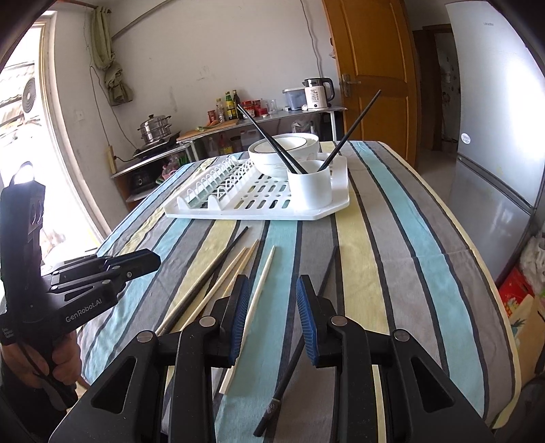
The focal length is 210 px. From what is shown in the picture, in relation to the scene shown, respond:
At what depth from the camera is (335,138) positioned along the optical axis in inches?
54.33

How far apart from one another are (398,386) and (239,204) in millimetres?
379

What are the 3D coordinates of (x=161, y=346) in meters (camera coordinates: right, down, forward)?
(-0.043, 0.047, 0.066)

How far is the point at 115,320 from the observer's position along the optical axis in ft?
0.715

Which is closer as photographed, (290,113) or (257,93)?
(290,113)

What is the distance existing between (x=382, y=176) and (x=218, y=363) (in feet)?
1.494

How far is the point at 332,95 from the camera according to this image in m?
1.191

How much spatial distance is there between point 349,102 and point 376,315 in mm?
1590

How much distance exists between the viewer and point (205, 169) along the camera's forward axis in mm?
641

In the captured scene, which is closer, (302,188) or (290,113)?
(302,188)

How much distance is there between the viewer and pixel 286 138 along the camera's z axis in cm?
47.3

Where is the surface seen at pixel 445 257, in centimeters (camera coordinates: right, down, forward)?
(23.2, 3.8, 20.6)

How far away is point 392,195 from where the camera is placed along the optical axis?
1.114 ft

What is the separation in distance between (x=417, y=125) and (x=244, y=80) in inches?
62.58

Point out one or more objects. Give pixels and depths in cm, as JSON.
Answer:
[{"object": "rack", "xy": [259, 204], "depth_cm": 37.8}]

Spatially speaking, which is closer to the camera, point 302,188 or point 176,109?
point 302,188

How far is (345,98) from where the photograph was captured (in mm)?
1272

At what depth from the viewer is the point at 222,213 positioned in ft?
1.217
